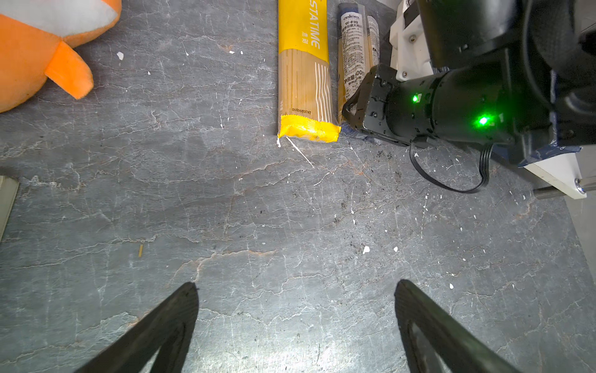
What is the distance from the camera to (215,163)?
247 mm

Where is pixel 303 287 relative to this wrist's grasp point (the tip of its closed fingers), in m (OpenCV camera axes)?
(0.007, 0.070, 0.149)

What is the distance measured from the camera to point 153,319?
0.224ft

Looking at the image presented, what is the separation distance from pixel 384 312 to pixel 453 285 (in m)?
0.139

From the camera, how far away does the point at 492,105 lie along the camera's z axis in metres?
0.143

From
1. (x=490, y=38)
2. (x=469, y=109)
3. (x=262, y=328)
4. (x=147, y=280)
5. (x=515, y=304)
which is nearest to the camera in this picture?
(x=490, y=38)

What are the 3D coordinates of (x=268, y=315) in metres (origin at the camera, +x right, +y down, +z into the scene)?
(-0.031, 0.138, 0.223)

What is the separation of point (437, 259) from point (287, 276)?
24.6cm

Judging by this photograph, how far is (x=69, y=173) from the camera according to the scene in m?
0.197

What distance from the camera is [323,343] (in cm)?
23.4

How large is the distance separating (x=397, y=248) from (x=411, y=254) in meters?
0.028

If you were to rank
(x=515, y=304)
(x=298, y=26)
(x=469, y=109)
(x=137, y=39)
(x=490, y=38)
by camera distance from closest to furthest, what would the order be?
(x=490, y=38) < (x=469, y=109) < (x=137, y=39) < (x=298, y=26) < (x=515, y=304)

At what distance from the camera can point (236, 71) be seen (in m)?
0.292

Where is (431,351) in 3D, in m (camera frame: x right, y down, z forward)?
(0.051, 0.063, 0.080)

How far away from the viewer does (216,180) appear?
243 mm

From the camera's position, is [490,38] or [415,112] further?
[415,112]

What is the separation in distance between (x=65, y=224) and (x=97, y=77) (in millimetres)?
147

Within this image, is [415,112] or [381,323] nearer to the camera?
[415,112]

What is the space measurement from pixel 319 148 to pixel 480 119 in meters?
0.185

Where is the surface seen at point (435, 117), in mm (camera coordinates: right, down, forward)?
(119, -49, 182)

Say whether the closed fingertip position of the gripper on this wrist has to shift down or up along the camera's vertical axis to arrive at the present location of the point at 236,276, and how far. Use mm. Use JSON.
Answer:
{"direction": "down", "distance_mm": 48}

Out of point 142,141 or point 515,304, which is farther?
point 515,304

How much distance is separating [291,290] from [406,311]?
17.3 centimetres

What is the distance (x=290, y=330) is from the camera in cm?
22.6

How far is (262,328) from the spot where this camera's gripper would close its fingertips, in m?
0.161

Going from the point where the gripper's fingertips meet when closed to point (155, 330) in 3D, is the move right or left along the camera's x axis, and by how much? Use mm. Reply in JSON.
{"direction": "left", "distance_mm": 45}

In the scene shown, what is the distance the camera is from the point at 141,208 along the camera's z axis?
210mm
